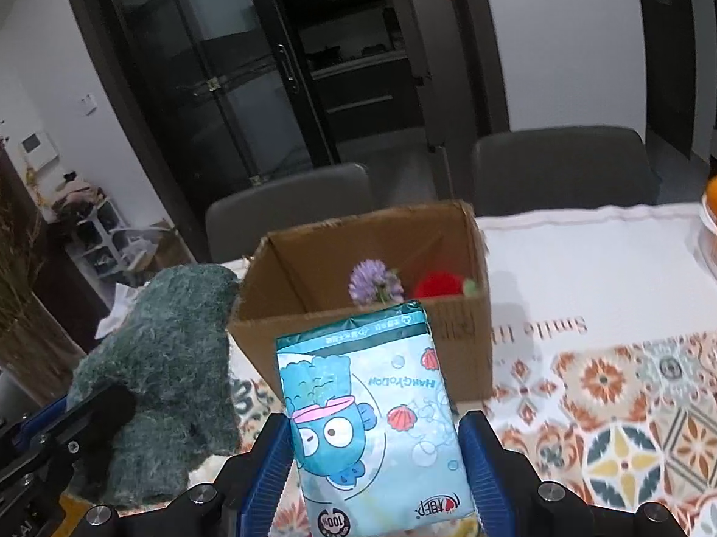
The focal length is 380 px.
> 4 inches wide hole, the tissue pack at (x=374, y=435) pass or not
Yes.
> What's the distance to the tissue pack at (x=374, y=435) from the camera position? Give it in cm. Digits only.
10.7
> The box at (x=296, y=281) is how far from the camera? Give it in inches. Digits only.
18.3
